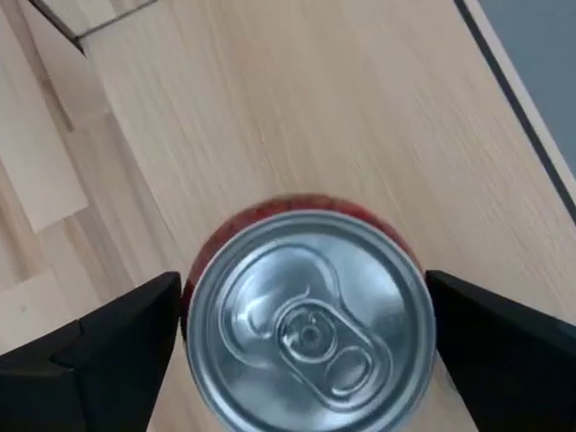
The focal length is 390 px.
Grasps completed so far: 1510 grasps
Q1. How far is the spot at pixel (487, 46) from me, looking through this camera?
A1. The spot at pixel (487, 46) sits about 22.5 centimeters away.

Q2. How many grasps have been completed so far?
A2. So far, 1510 grasps have been completed.

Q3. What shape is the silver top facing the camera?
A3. The silver top is round.

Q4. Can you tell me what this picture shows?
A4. A red drink can with a silver top is seen from above between two black gripper fingers, over a pale wood-look surface.

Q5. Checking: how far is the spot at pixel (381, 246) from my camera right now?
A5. Maybe 8.4 centimeters.

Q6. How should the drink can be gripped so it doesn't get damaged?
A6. Hold it gently around its sides, since squeezing too hard could dent the thin metal.

